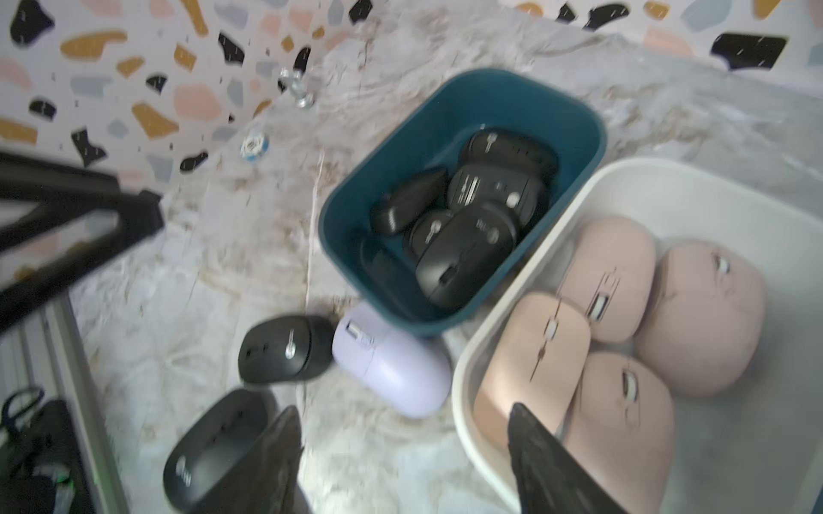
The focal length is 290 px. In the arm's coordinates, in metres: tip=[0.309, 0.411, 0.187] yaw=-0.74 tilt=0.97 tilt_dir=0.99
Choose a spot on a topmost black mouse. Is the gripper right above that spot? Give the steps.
Topmost black mouse: pixel (401, 207)
Where the gripper would land: (449, 420)
Error right in the image ≈ -0.029 m
Error up in the image ≈ 0.162 m
Image right, in the arm's axes = (cos(yaw), sin(yaw)) = (cos(-0.74), sin(-0.74)) = (0.738, -0.674)
Image up, in the arm's axes = (-sin(yaw), cos(yaw)) = (0.674, 0.738)
Move = error right × image right + error up × image up = -0.029 × (0.738, -0.674) + 0.162 × (0.674, 0.738) = (0.088, 0.139) m
Target = tip + move = (0.309, 0.411) + (0.088, 0.139) = (0.397, 0.550) m
Distance to move = √(0.088² + 0.139²) = 0.165 m
Lined up (within 0.02 m)? 0.165 ≥ 0.02, so no
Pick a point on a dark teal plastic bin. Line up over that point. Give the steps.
Dark teal plastic bin: pixel (487, 97)
Where the gripper would land: (449, 420)
Error right in the image ≈ 0.062 m
Error up in the image ≈ 0.281 m
Image right, in the arm's axes = (cos(yaw), sin(yaw)) = (cos(-0.74), sin(-0.74)) = (0.738, -0.674)
Image up, in the arm's axes = (-sin(yaw), cos(yaw)) = (0.674, 0.738)
Move = error right × image right + error up × image up = 0.062 × (0.738, -0.674) + 0.281 × (0.674, 0.738) = (0.235, 0.166) m
Target = tip + move = (0.309, 0.411) + (0.235, 0.166) = (0.544, 0.577) m
Distance to move = √(0.235² + 0.166²) = 0.288 m
Lined up already (within 0.02 m)? 0.288 ≥ 0.02, so no
